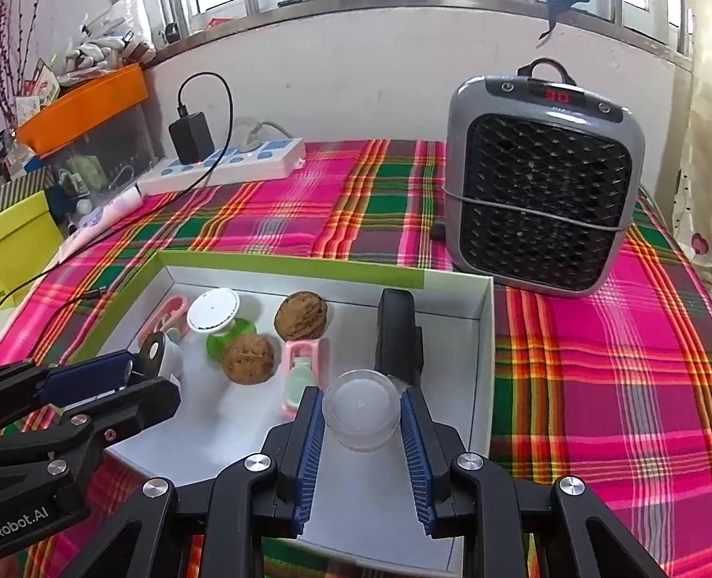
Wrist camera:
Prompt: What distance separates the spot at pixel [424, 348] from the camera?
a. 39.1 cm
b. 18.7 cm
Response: b. 18.7 cm

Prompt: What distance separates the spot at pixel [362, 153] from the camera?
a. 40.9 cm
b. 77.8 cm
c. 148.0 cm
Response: a. 40.9 cm

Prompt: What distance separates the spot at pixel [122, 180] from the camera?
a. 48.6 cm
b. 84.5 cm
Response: a. 48.6 cm

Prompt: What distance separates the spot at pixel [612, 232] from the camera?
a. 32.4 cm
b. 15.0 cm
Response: b. 15.0 cm

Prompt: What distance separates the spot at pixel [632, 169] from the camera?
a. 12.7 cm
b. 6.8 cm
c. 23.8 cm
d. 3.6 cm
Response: a. 12.7 cm

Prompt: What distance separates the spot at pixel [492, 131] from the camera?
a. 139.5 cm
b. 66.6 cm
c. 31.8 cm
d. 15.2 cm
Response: d. 15.2 cm

